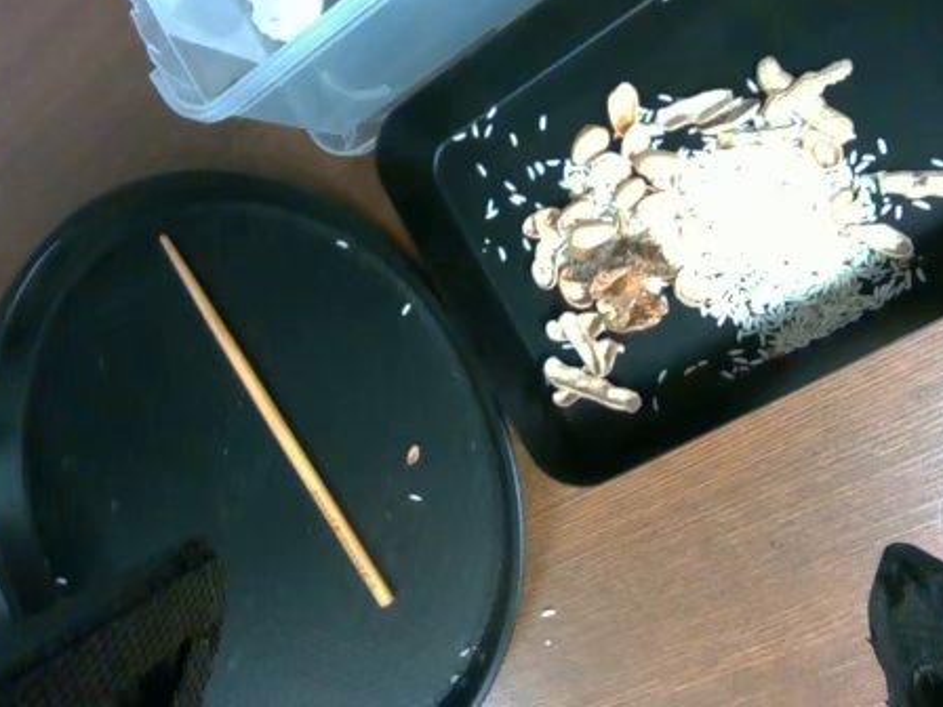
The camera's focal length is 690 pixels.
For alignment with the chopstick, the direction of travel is left.
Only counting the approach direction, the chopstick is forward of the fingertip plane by 26.8 cm.
